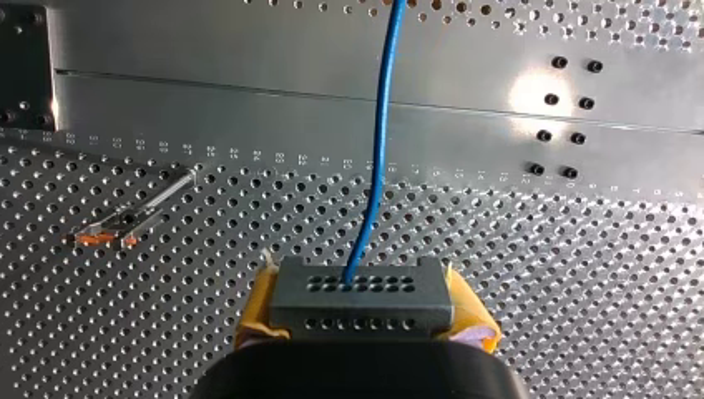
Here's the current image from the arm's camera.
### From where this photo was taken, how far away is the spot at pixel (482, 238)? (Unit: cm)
The spot at pixel (482, 238) has a depth from the camera of 46.3 centimetres.

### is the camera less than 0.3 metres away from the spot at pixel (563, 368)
no

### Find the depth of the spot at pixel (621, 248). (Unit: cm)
Relative to the camera, the spot at pixel (621, 248) sits at a depth of 46.8 centimetres.

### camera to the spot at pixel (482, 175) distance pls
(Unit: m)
The depth of the spot at pixel (482, 175) is 0.445 metres.

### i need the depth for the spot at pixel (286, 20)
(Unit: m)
The camera sees the spot at pixel (286, 20) at a depth of 0.405 metres.

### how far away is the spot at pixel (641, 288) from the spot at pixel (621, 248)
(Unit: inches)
Going straight from the spot at pixel (621, 248) to the spot at pixel (641, 288) covers 2.0 inches.

